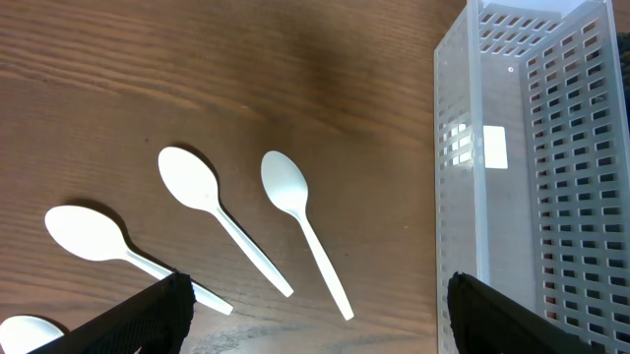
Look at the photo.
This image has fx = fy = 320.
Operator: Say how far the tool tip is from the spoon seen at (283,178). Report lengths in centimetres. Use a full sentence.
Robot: The straight-line distance between the gripper tips and the spoon seen at (283,178) is 20.8 cm.
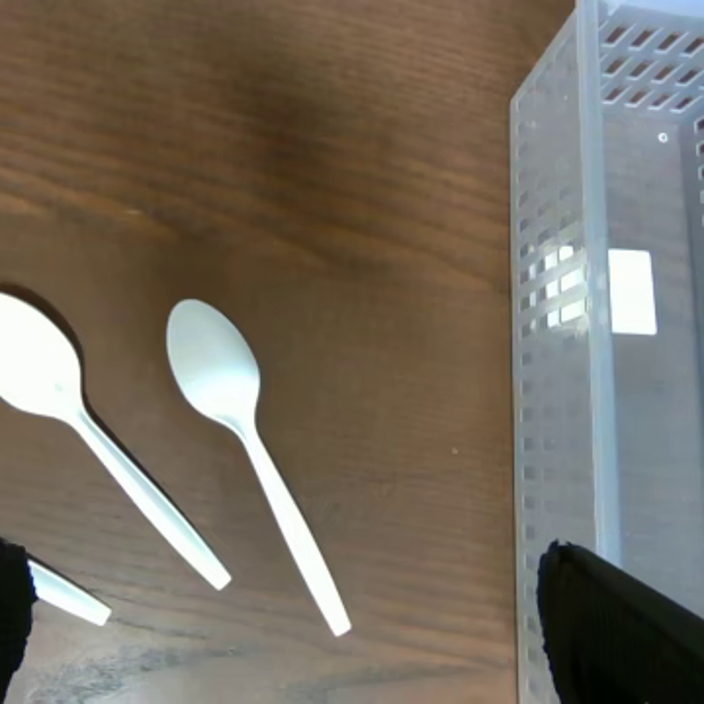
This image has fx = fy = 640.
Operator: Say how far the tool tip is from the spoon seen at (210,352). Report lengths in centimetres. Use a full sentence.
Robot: The straight-line distance between the gripper tips and the spoon seen at (210,352) is 20.8 cm.
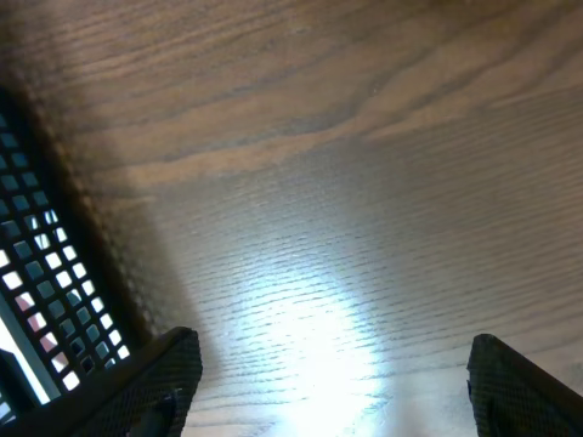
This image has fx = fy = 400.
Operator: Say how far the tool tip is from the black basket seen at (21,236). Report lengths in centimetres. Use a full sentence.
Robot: The straight-line distance between the gripper tips and the black basket seen at (21,236) is 20.8 cm.
